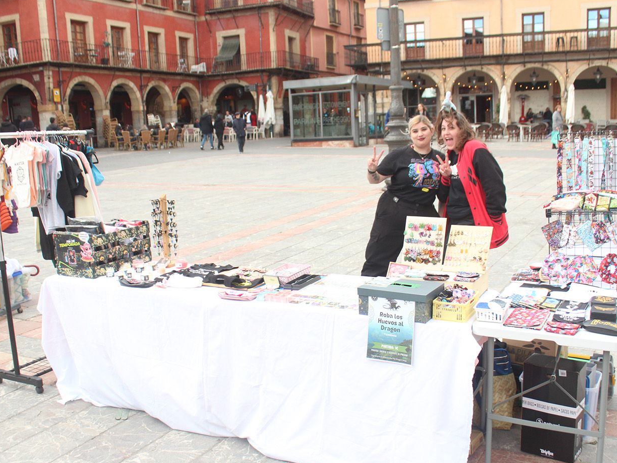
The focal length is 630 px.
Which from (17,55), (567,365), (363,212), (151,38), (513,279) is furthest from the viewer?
(151,38)

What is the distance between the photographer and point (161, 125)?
31.8 meters

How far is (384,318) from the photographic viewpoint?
8.82 ft

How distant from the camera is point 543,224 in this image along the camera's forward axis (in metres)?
8.00

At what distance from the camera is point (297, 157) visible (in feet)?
63.2

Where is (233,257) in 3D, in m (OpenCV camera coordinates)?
(-0.80, 0.28, 6.77)

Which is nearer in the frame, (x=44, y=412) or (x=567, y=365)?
(x=567, y=365)

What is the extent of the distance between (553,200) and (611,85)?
1200 inches

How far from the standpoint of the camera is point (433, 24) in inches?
1223

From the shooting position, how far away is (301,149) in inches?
891

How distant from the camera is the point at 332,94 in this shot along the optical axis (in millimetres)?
22721

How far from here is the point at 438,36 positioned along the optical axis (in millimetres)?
31082

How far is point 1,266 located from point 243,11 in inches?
1262

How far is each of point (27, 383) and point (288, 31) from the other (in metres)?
33.4

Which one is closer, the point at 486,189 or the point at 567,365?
the point at 567,365

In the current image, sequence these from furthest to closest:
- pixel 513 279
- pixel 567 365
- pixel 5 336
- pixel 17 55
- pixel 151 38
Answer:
pixel 151 38 > pixel 17 55 > pixel 5 336 > pixel 513 279 > pixel 567 365

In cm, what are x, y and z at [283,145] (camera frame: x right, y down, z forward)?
(-98, -342, 2513)

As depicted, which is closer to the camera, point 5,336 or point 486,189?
point 486,189

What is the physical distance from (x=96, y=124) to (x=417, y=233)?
28414mm

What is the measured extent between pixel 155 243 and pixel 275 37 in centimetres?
3149

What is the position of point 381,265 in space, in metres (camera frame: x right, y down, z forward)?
(0.48, 0.22, 4.13)

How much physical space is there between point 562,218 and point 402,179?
974mm

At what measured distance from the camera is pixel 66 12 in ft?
86.7
